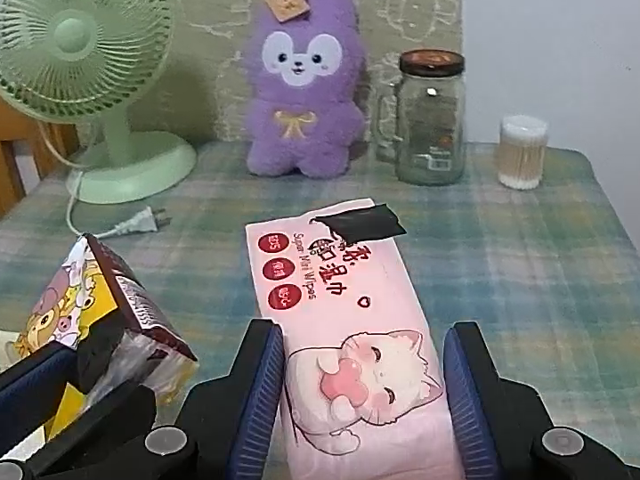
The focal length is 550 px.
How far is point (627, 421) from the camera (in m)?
0.32
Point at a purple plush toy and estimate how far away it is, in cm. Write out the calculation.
Position in the image: (305, 62)
Edges: (249, 82), (357, 82)
Apparent span = 357 − 249 = 108 px
Actual span ≈ 12.5 cm
Distance = focal length × actual span / apparent span = 550 × 12.5 / 108 = 63.7 cm
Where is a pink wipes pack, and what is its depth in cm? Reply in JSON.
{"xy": [365, 420], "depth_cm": 11.2}
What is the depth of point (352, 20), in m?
0.62
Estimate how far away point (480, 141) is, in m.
0.71
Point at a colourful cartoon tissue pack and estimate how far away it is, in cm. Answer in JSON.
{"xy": [93, 308], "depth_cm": 13.8}
